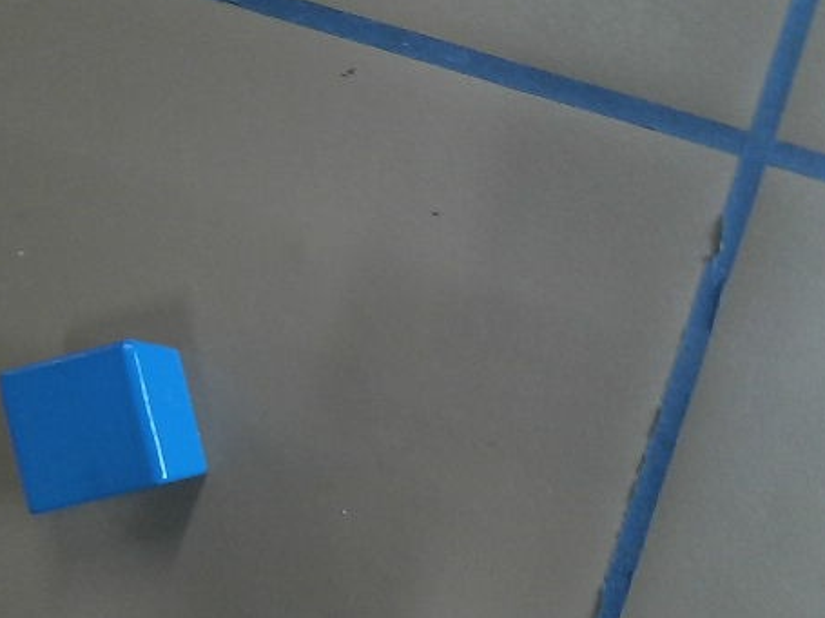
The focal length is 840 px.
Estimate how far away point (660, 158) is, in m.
0.323
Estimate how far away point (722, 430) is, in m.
0.321
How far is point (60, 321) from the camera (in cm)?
33.5
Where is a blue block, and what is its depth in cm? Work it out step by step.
Pixel: (100, 426)
Edge pixels: (11, 444), (192, 402)
Span in the image = sqrt((192 - 11)^2 + (444 - 402)^2) = 186 px
True span: about 6.4 cm
Distance from the camera = focal length * true span / span in the image = 840 * 6.4 / 186 = 28.9 cm
